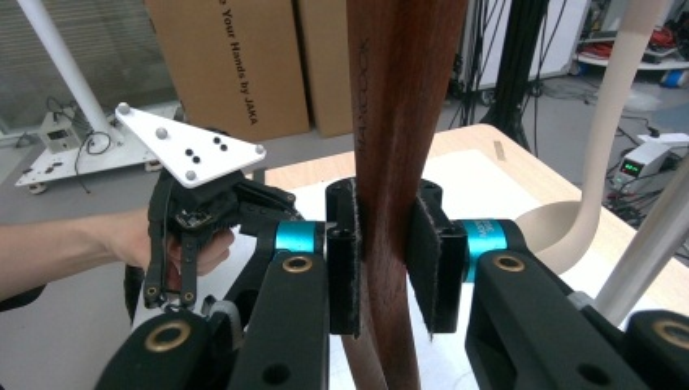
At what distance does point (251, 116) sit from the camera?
6.125 ft

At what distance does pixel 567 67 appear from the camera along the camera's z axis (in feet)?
7.330

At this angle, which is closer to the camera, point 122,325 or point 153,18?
point 122,325

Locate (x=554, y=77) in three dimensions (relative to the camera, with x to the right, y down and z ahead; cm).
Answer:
(140.7, -78.6, 234.5)

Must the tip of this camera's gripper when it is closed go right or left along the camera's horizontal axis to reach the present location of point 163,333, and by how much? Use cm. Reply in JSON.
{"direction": "left", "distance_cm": 3.8}

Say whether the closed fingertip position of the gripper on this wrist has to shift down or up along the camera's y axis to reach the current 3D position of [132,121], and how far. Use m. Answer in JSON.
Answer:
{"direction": "up", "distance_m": 0.060}

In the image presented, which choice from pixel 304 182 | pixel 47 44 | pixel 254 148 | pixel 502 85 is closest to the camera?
pixel 254 148

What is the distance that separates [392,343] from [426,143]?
0.071m

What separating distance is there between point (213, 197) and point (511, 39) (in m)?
1.297

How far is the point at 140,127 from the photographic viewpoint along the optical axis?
0.827ft

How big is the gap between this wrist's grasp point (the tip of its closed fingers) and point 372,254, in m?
0.016

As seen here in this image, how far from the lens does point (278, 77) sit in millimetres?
1792

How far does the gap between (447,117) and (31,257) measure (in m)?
1.980

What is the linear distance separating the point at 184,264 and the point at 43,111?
8.950 ft

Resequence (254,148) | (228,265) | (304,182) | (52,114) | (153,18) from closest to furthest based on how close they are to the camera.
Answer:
(254,148) < (228,265) < (304,182) < (153,18) < (52,114)

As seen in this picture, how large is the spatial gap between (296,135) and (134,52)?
1271 millimetres

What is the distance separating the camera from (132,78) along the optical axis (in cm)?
234.3

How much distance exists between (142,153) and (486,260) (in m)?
2.054

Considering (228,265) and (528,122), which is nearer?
(228,265)

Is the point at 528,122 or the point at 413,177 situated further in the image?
the point at 528,122

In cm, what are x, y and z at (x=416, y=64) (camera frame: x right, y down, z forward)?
(1.5, -2.7, 7.2)

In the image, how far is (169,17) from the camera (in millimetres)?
1514

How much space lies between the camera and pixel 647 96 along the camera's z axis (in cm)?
205.8

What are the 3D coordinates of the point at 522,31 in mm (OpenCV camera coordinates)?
(605, -555, 1194)

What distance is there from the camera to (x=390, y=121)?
0.079 metres

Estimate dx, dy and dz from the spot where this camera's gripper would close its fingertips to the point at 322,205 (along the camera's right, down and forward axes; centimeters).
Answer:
(-4.0, 0.7, 38.7)

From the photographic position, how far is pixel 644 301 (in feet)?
1.133
